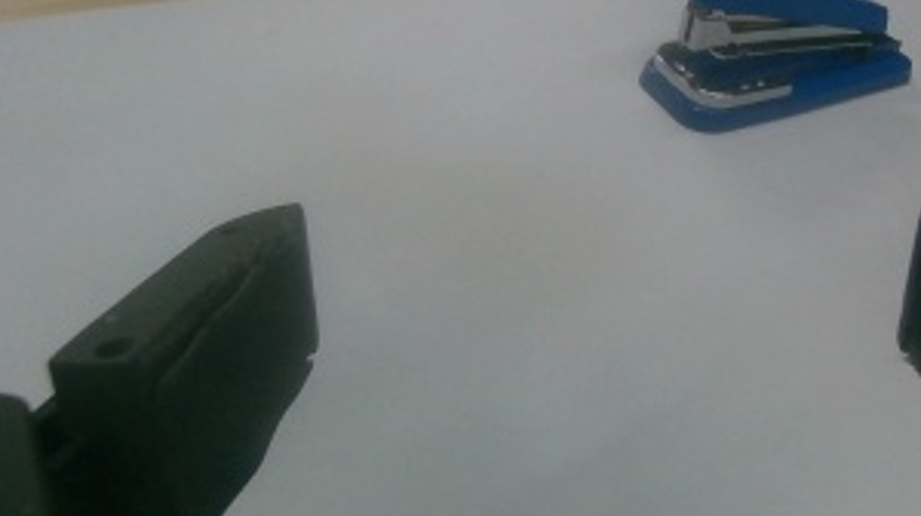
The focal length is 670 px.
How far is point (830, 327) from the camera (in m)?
0.21
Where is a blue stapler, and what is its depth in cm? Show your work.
Position in the image: (784, 47)
Edge pixels: (650, 61), (879, 4)
Apparent span = √((879 − 650)² + (61 − 4)²) = 236 px
Actual span ≈ 11.2 cm
Depth = focal length × actual span / apparent span = 670 × 11.2 / 236 = 31.8 cm
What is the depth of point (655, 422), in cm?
17.8
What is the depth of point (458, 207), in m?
0.24
